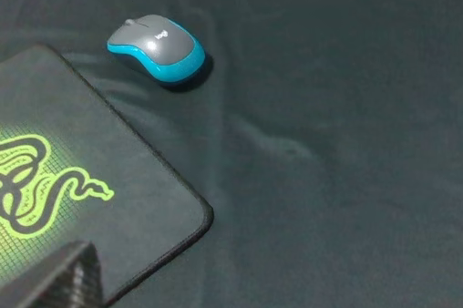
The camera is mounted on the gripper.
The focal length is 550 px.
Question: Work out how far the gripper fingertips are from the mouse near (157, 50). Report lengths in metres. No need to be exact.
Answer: 0.38 metres

